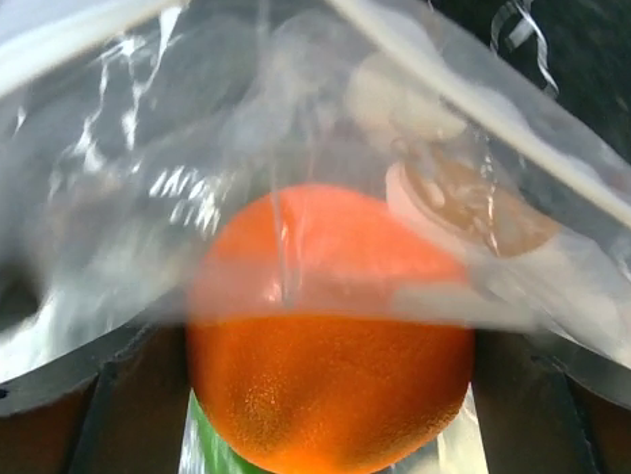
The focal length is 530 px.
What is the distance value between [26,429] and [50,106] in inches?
6.53

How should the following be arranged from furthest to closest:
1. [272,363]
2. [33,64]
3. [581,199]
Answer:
[33,64] → [581,199] → [272,363]

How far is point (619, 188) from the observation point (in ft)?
0.533

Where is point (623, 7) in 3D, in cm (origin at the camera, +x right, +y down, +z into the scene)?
(9.3, -6.9, 15.3)

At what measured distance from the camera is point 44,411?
70 mm

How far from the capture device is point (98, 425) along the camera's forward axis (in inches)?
3.31

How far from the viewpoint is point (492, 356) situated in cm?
11.7

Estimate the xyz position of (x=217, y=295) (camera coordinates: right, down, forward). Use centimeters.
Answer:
(-2.1, 1.3, 11.8)

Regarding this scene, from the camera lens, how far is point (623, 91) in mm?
158

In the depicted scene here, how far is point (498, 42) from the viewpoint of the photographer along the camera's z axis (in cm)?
16.3

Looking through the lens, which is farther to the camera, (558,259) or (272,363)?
(558,259)

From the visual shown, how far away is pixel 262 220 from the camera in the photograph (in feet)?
0.391

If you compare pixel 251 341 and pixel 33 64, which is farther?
pixel 33 64

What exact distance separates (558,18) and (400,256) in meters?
0.100

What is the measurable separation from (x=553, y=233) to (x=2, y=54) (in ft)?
0.679

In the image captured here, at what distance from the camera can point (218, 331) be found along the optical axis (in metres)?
0.116

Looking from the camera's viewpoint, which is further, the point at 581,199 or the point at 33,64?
the point at 33,64

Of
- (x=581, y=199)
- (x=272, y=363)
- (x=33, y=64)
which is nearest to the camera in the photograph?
(x=272, y=363)

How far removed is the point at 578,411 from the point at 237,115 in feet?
0.472

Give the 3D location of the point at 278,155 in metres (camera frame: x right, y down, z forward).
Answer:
(-0.013, -0.028, 0.182)

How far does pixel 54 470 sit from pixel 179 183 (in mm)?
132

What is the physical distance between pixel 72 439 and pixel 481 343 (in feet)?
0.291

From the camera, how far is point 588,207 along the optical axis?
0.545 ft
